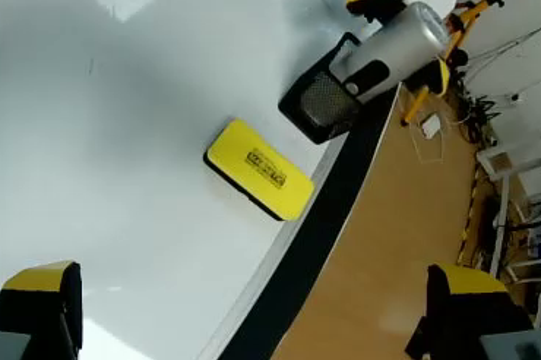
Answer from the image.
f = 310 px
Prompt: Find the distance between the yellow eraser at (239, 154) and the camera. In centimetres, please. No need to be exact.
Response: 29 cm

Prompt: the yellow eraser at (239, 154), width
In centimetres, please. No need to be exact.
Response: 5 cm

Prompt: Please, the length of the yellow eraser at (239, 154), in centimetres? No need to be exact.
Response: 11 cm

